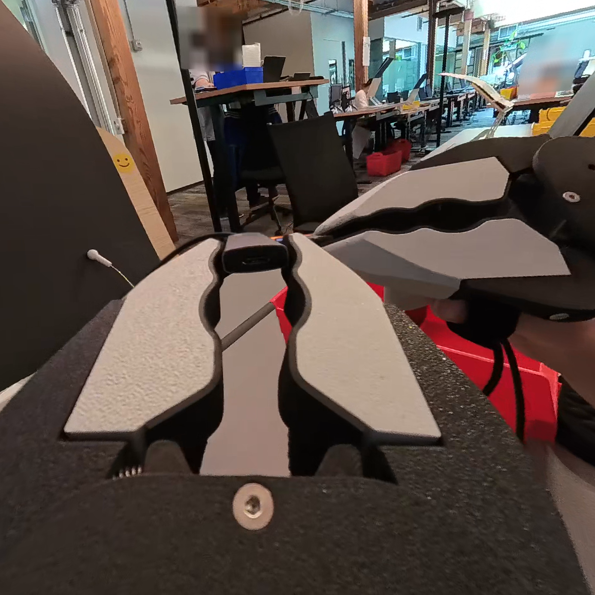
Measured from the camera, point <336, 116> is 392.3 centimetres away.
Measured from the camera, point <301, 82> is 250.4 centimetres away.
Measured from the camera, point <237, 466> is 36.8 centimetres away.
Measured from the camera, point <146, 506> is 5.0 centimetres away.
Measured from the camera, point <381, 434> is 6.8 centimetres away.
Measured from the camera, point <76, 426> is 6.1 centimetres away.
